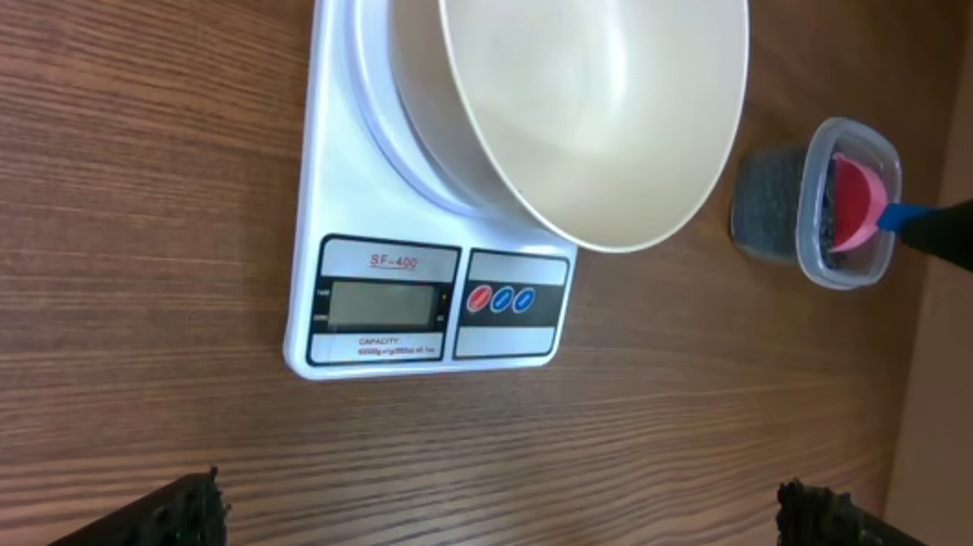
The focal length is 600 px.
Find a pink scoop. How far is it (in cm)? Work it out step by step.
Pixel: (862, 195)
Opposite edges: (859, 245), (861, 166)
Apparent span = √((861 - 859)² + (245 - 166)²) = 79 px
Actual span ≈ 5.7 cm
Distance = focal length × actual span / apparent span = 600 × 5.7 / 79 = 43.3 cm
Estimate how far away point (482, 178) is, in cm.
19.8
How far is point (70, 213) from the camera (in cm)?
19.9
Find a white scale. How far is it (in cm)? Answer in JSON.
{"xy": [429, 292], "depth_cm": 27.3}
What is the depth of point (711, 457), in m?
0.50
